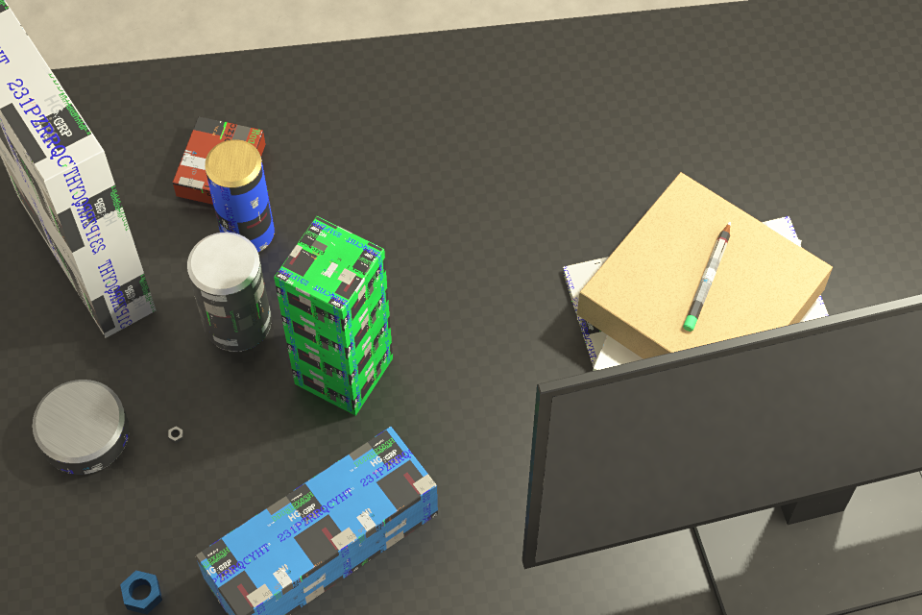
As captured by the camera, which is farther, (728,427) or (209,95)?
(209,95)

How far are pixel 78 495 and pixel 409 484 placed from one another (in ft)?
1.041

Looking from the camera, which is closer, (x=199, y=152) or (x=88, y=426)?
(x=88, y=426)

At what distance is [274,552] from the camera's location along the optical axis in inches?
60.24

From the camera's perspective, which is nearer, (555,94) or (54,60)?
(555,94)

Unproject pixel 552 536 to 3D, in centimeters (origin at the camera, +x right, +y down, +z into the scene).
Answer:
(7.5, 18.7, 144.1)

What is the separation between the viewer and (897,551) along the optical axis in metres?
1.594

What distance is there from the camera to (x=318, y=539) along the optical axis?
153.5 centimetres

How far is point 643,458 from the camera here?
1342mm

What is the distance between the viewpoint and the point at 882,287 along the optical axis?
5.686 feet

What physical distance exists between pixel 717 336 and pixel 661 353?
0.054 meters

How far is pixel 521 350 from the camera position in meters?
1.701

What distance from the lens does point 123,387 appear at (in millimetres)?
1683

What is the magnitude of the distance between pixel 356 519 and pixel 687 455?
33.1cm

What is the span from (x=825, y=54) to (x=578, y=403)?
2.592ft

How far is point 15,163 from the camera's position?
1610mm

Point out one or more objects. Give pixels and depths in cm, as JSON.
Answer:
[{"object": "can", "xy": [81, 427], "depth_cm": 162.5}]

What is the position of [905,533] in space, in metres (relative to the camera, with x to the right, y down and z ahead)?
(0.404, 0.206, 1.602)
